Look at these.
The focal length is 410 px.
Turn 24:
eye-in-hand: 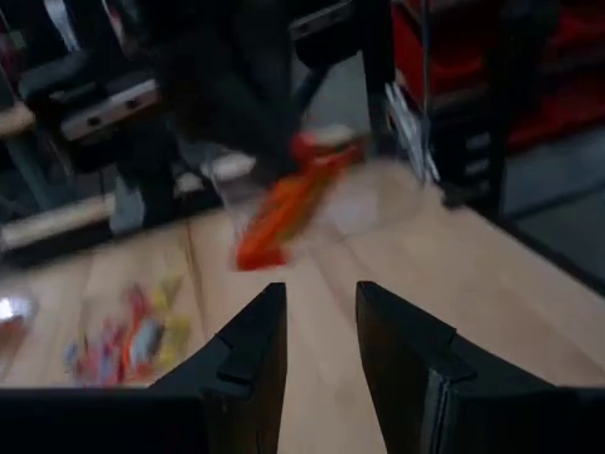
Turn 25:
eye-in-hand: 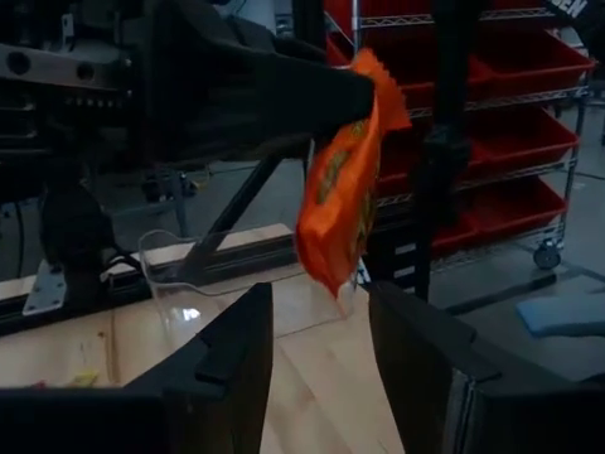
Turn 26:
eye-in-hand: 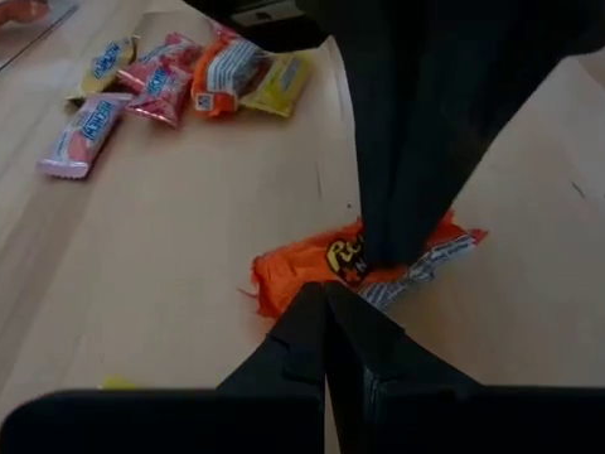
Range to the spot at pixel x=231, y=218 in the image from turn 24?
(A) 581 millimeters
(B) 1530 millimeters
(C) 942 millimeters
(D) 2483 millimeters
A
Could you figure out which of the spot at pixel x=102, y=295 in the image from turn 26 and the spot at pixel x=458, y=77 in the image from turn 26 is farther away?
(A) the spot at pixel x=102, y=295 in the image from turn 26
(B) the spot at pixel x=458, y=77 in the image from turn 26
A
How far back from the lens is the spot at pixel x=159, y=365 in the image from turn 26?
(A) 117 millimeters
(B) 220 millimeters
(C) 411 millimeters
A
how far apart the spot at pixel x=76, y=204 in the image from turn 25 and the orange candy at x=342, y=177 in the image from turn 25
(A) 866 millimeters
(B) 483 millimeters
B
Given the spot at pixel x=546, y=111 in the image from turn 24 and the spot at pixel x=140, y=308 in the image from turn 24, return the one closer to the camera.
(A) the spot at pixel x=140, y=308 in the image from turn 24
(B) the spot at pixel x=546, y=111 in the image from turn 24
A
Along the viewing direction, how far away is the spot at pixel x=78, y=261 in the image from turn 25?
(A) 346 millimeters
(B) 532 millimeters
B
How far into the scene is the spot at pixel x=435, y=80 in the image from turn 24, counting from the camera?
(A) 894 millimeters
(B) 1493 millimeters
B
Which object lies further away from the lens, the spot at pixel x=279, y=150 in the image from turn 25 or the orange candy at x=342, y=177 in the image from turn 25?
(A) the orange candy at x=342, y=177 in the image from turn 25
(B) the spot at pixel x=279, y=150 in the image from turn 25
B
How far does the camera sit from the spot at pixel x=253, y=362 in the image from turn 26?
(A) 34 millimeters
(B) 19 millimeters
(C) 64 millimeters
C
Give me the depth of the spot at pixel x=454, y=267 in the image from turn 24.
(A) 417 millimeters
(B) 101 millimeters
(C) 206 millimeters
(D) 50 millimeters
A
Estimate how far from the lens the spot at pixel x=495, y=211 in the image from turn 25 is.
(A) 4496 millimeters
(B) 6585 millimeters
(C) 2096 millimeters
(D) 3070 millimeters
C
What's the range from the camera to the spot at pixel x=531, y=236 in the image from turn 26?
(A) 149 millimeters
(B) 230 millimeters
A
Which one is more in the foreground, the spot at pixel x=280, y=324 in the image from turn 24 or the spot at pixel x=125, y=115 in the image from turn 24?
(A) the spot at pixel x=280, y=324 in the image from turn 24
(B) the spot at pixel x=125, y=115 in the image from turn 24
A
